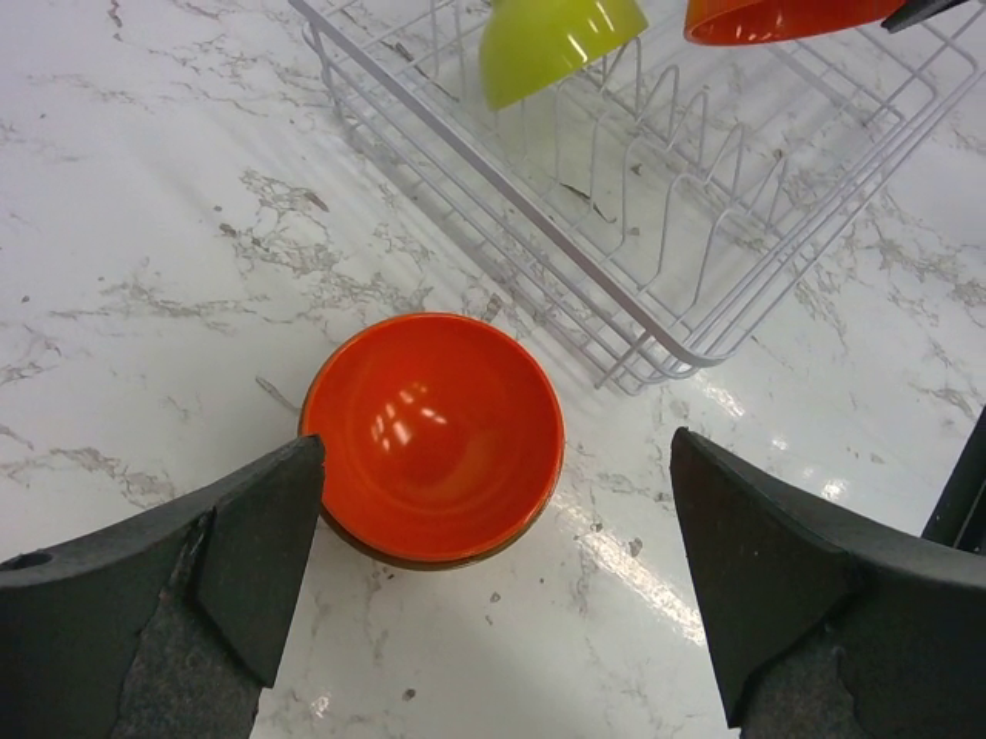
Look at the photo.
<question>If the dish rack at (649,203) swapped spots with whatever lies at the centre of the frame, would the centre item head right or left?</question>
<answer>right</answer>
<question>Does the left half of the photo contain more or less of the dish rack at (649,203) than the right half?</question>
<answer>less</answer>
